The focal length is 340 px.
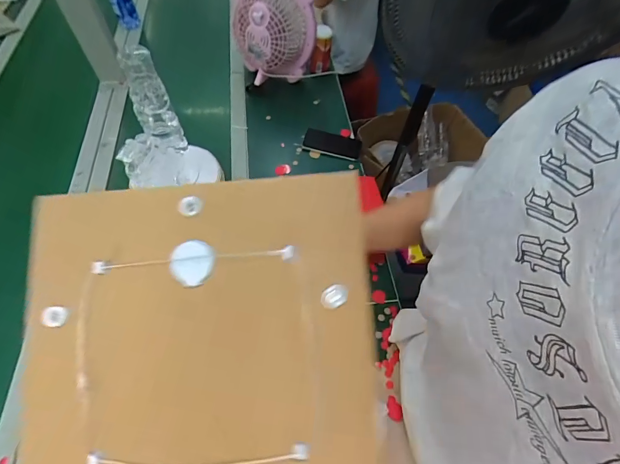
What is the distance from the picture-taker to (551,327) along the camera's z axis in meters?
0.20

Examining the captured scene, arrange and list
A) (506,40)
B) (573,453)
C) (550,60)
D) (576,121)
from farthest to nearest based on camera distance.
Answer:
1. (550,60)
2. (506,40)
3. (576,121)
4. (573,453)

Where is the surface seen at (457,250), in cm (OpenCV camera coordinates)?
(12.8, 1.6, 29.8)

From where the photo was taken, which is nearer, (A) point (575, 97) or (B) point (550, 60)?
(A) point (575, 97)

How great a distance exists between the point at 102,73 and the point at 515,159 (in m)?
1.19

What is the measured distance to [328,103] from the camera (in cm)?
121.9

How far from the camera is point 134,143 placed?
762mm

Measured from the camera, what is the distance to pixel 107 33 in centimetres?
96.0

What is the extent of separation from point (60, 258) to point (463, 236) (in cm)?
30.4

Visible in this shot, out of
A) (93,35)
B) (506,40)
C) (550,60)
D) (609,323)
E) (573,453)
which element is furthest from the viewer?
(93,35)

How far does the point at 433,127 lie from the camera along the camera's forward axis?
1.38 m

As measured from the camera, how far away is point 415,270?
0.87m

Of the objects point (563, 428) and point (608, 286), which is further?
point (563, 428)

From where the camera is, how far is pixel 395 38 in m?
0.74

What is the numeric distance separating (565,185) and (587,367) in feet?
0.36

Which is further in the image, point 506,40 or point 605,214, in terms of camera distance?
point 506,40

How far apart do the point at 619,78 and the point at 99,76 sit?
4.071ft

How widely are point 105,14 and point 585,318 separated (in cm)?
152.0

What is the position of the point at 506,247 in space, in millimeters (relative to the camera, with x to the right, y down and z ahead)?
(144, 11, 251)

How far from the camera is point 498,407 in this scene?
0.836 ft

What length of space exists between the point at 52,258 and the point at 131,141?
612mm

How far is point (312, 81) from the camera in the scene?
1.09m

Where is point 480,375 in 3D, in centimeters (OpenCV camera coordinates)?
(13.4, 11.3, 27.0)
